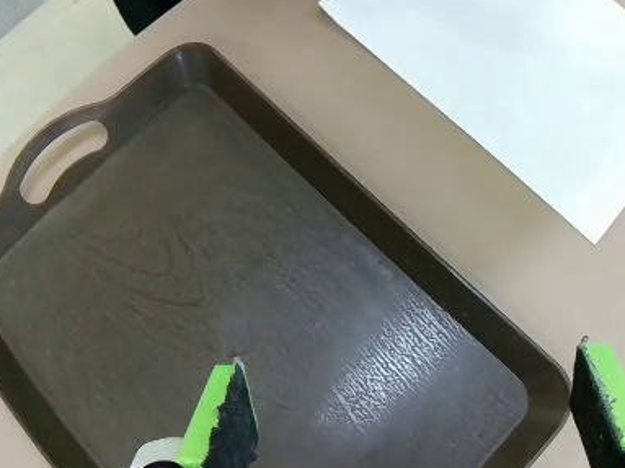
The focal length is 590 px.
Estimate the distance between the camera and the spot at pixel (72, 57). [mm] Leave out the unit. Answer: 1470
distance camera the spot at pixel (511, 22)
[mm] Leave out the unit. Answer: 464
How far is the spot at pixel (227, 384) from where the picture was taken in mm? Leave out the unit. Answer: 130
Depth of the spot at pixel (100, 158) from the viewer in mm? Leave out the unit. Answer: 435
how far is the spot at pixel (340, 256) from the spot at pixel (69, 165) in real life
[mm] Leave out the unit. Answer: 222
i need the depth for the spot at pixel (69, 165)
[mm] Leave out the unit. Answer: 435
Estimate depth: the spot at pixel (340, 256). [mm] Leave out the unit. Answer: 409
